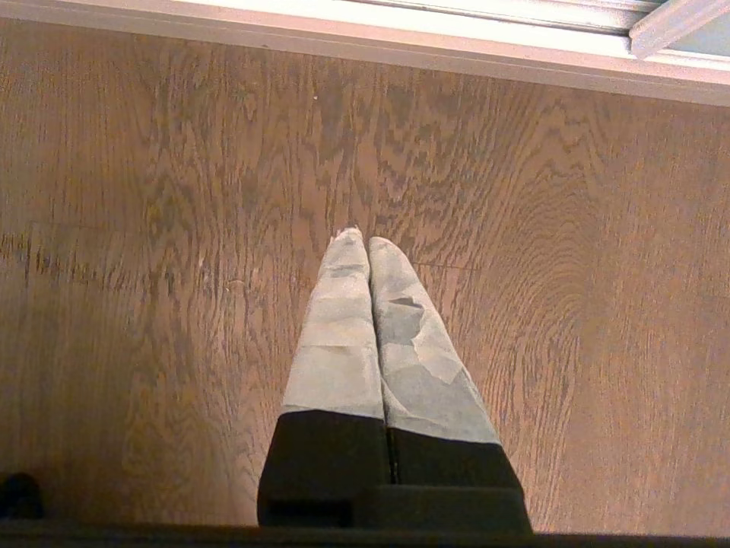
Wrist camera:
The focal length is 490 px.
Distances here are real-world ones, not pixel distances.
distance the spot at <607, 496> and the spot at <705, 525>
Looks like 0.131 metres.
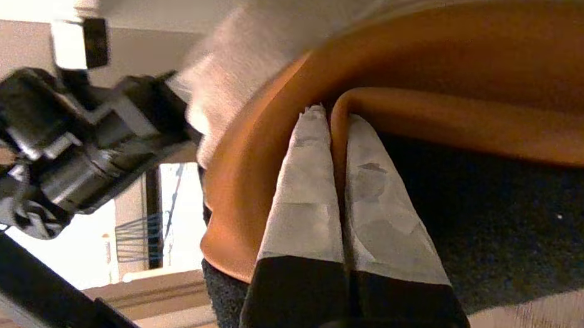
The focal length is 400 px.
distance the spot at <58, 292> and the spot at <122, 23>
Looks like 0.373 metres.
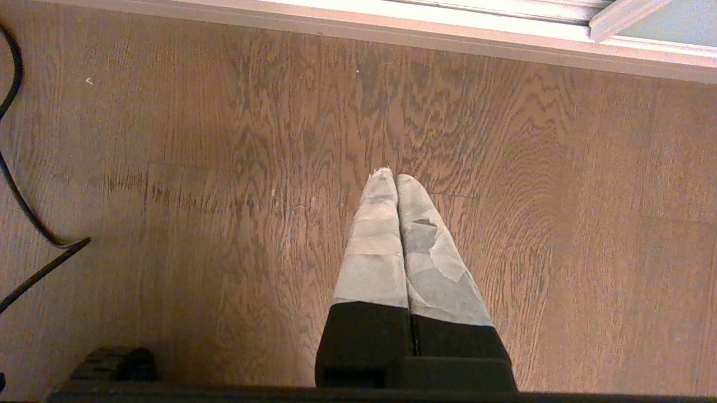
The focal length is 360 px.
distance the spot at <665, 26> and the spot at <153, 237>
Looks like 0.745 metres.
